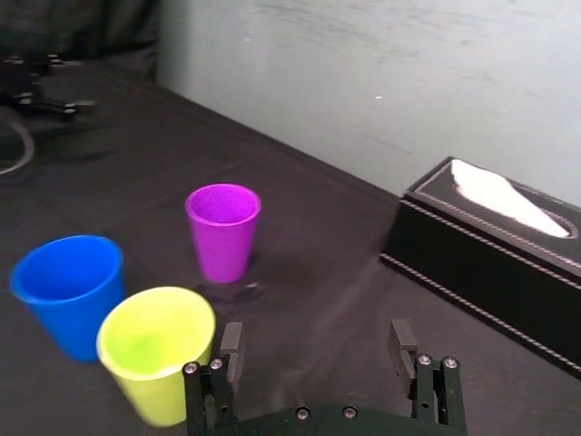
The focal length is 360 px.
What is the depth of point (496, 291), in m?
0.329
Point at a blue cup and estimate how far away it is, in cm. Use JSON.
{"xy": [69, 279], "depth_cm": 27.6}
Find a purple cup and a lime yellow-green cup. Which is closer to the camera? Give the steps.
Purple cup: pixel (222, 213), depth ≈ 36.1 cm
Lime yellow-green cup: pixel (162, 327), depth ≈ 24.5 cm
Compare the depths: 24.5 < 36.1
Closer: lime yellow-green cup
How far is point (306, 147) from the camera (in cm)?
94.3
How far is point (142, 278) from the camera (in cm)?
34.7
